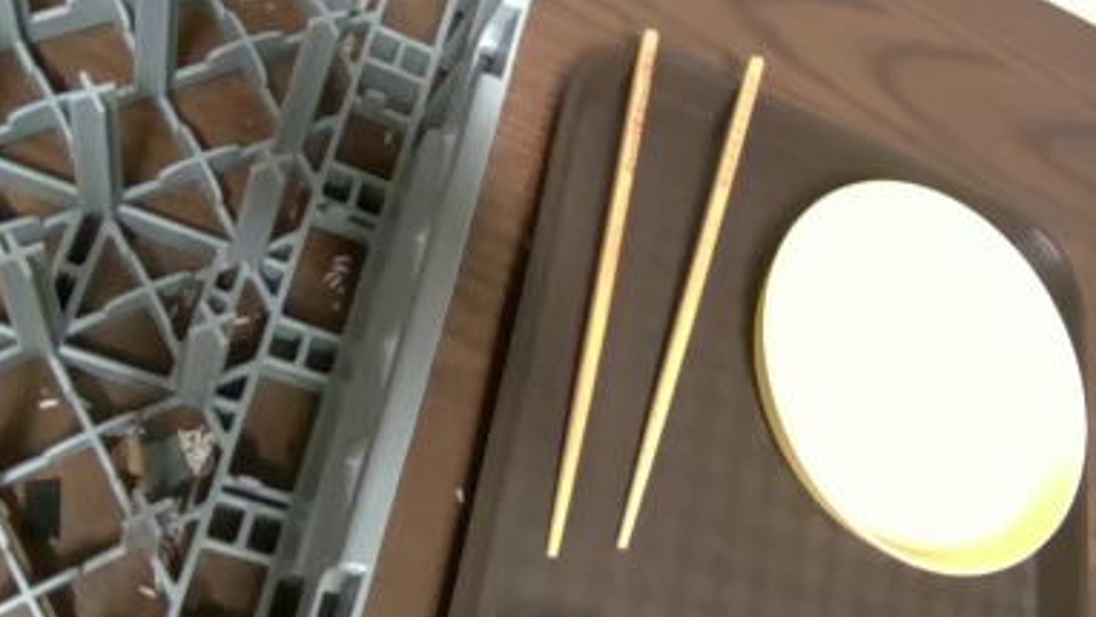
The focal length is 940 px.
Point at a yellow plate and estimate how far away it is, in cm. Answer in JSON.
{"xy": [922, 385], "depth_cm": 44.1}
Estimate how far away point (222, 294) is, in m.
0.33
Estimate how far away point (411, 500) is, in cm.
35.3
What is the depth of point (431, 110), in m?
0.35
